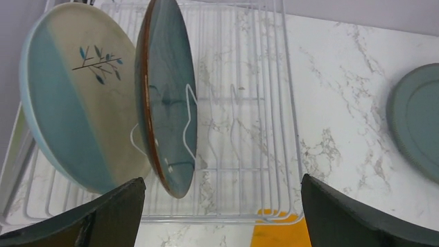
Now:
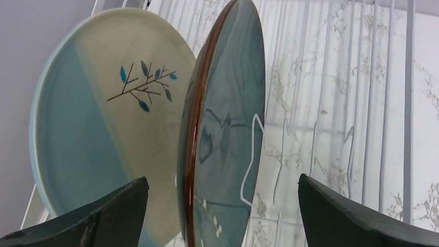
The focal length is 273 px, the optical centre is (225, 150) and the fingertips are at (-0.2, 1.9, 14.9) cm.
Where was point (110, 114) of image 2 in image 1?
[76, 80]
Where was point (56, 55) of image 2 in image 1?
[34, 33]
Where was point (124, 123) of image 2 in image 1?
[87, 89]
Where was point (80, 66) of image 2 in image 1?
[52, 41]
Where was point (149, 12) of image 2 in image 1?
[97, 9]
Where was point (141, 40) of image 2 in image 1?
[93, 29]
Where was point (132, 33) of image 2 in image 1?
[86, 23]
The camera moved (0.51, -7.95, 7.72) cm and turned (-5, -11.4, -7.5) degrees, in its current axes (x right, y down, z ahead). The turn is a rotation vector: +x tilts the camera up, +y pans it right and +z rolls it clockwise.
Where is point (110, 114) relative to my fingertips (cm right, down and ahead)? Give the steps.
Same point in image 1: (76, 80)
Lens distortion: small
With the camera's turn undone = (76, 80) rotated by (5, 11.4, 7.5) degrees = (148, 46)
Shift in y = 46 − 114 = -68 px
Pixels from centre = 46 − 150 = -104 px
Depth = (focal length × move down − pixels from centre × move ahead) ÷ shift = (273 × (-7.95) − (-104) × 7.72) ÷ (-68) = (-2170.35 − (-802.88)) ÷ (-68) = -1367.47 ÷ (-68) = 20.1 cm
Right of the camera = (x − centre x) × depth ÷ focal length = (110 − 225) × 20.1 ÷ 273 = -8.5 cm
Down from the camera = (y − centre y) × depth ÷ focal length = (114 − 150) × 20.1 ÷ 273 = -2.7 cm
Offset = (right, down, depth) − fingertips = (-8.5, -2.7, 20.1) − (-0.2, 1.9, 14.9) = (-8.3, -4.6, 5.2) cm
Between the fingers? no
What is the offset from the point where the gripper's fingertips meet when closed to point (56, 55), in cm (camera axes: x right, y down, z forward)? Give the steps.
Same point in image 1: (34, 33)
Lens distortion: small
With the camera's turn undone = (34, 33) rotated by (5, 11.4, 7.5) degrees = (116, -2)
Shift in x = 116 − 56 = 60 px
Pixels from centre = 116 − 225 = -109 px
Depth = (focal length × move right − pixels from centre × move ahead) ÷ shift = (273 × 0.51 − (-109) × 7.72) ÷ 60 = (139.23 − (-841.48)) ÷ 60 = 980.71 ÷ 60 = 16.3 cm
Right of the camera = (x − centre x) × depth ÷ focal length = (56 − 225) × 16.3 ÷ 273 = -10.1 cm
Down from the camera = (y − centre y) × depth ÷ focal length = (55 − 150) × 16.3 ÷ 273 = -5.7 cm
Offset = (right, down, depth) − fingertips = (-10.1, -5.7, 16.3) − (-0.2, 1.9, 14.9) = (-9.9, -7.6, 1.4) cm
Between the fingers? no
